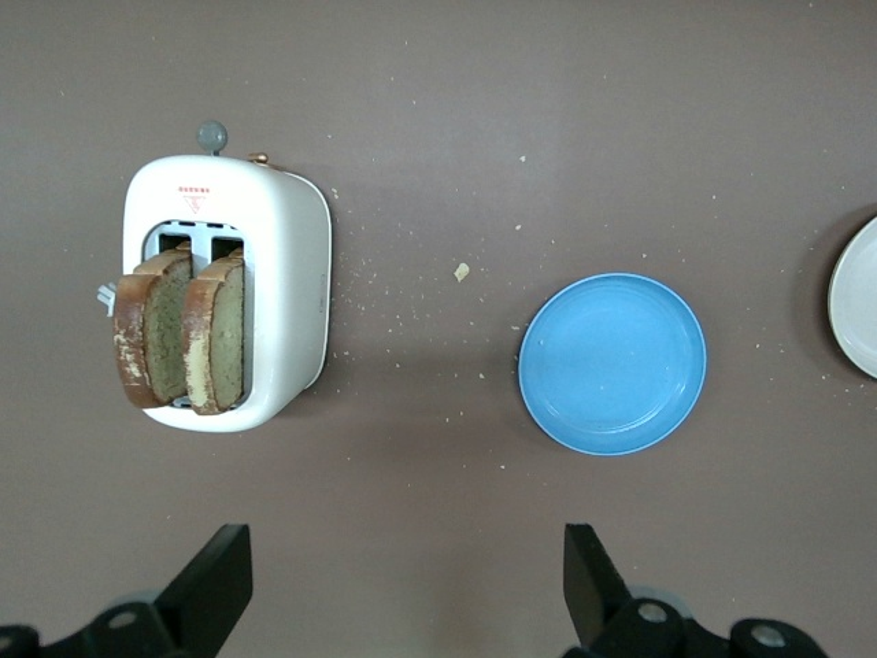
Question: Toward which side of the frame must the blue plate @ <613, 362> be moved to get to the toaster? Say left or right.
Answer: Left

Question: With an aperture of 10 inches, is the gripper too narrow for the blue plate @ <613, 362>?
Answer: Nope

